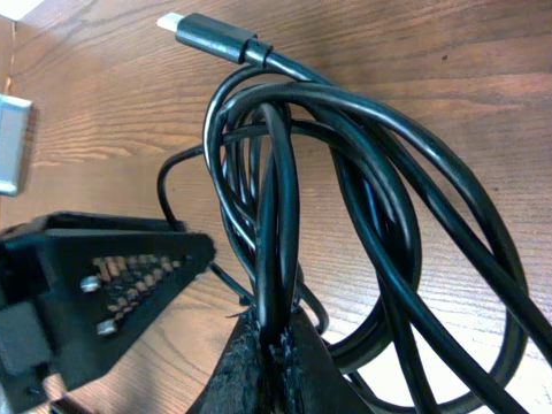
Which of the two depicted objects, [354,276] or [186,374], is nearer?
[354,276]

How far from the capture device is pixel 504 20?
0.259 metres

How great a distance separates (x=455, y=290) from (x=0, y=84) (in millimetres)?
977

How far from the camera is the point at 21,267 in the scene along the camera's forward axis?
0.499 feet

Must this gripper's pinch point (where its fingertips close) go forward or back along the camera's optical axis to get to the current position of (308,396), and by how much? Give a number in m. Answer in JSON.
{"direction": "back", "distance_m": 0.037}

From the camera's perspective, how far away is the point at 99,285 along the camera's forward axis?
159 millimetres

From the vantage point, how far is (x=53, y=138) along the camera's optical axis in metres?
0.665

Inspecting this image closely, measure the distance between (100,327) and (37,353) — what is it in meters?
0.025

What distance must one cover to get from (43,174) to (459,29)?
2.315 ft

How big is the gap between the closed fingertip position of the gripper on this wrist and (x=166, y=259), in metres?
0.106

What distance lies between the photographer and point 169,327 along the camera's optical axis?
1.459 ft

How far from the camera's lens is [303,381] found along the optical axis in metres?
0.062

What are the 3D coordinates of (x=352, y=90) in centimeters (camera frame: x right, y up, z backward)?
(6.6, 10.1, -32.3)

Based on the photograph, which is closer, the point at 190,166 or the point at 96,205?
the point at 190,166

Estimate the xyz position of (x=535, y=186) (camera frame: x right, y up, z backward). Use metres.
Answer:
(0.167, 0.013, -0.244)

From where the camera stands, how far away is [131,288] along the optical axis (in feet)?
0.557

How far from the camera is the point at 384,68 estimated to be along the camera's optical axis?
30.7cm

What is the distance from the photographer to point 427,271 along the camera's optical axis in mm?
279

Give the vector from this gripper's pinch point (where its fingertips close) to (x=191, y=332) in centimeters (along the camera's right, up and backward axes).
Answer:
(-9.3, -10.9, -32.8)

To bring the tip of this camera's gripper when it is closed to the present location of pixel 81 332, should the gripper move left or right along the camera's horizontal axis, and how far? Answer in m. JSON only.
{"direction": "left", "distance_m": 0.078}

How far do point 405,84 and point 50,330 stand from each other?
0.937 ft

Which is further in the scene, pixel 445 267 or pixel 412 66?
pixel 412 66

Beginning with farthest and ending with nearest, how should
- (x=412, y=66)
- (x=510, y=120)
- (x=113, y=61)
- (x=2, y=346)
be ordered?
(x=113, y=61), (x=412, y=66), (x=510, y=120), (x=2, y=346)

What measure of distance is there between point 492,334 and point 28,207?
2.578 ft

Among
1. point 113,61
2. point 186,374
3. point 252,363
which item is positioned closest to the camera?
point 252,363

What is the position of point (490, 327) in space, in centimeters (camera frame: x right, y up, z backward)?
(14.4, -8.1, -25.4)

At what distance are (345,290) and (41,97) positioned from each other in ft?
2.320
